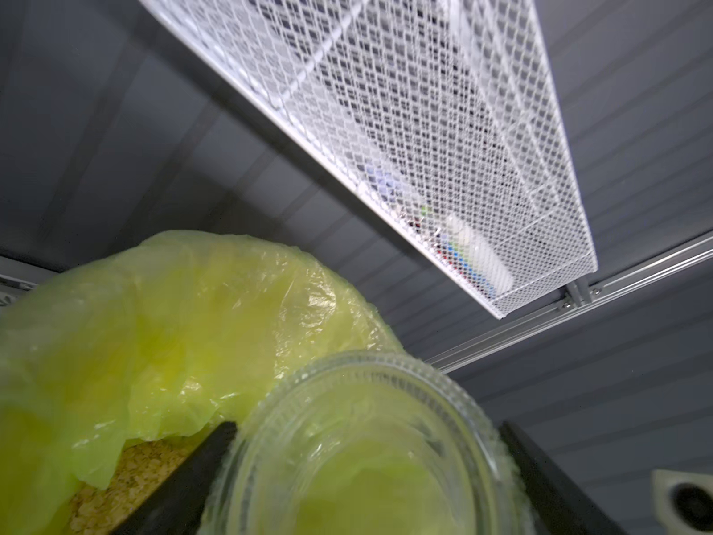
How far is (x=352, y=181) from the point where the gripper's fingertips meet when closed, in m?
0.12

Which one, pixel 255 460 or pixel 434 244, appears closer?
pixel 255 460

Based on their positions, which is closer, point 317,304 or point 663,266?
point 317,304

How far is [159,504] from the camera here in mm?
64

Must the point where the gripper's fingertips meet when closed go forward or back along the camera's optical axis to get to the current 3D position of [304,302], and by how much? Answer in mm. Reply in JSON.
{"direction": "forward", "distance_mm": 119}

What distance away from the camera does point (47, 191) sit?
0.941ft

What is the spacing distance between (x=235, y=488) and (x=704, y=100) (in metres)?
0.51

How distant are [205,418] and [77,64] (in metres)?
0.26

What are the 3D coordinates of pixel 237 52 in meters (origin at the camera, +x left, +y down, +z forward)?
(0.046, -0.078, 0.117)

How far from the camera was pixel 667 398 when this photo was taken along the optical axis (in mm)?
503

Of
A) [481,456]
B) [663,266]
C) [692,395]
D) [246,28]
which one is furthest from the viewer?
[663,266]

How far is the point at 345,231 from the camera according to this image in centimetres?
38.4

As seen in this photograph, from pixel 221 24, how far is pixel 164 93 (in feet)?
0.56

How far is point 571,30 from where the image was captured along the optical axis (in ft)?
0.80

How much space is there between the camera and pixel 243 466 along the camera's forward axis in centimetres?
6.6

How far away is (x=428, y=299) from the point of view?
54.8 centimetres

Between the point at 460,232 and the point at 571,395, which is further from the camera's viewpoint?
the point at 571,395

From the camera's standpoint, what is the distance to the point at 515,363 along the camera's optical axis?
681 millimetres

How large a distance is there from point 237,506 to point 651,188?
1.883 ft

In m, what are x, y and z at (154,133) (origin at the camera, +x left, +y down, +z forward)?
(0.172, -0.108, 0.261)

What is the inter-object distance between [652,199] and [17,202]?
29.90 inches

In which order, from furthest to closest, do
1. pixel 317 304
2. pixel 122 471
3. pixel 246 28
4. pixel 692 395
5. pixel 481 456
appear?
pixel 692 395 → pixel 122 471 → pixel 317 304 → pixel 246 28 → pixel 481 456

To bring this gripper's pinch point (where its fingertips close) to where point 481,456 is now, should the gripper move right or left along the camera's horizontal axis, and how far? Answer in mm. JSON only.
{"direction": "right", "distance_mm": 26}

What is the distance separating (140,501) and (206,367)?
0.448ft

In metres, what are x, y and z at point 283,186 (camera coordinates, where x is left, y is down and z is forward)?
(0.077, -0.081, 0.321)

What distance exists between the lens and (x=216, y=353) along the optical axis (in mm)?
199

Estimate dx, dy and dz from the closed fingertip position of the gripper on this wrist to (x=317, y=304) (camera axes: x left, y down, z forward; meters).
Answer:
(0.031, -0.025, 0.125)
